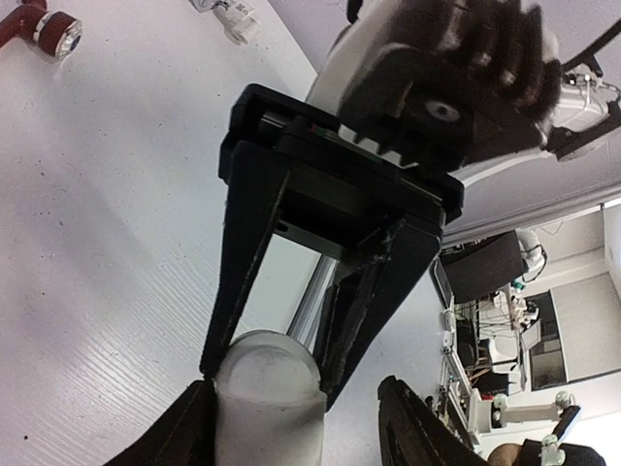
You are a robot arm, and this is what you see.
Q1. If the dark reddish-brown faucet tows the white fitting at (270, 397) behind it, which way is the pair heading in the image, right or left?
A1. Left.

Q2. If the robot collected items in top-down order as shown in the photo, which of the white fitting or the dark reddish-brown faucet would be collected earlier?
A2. The dark reddish-brown faucet.

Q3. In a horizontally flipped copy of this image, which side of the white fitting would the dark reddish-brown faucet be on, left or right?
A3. Right.

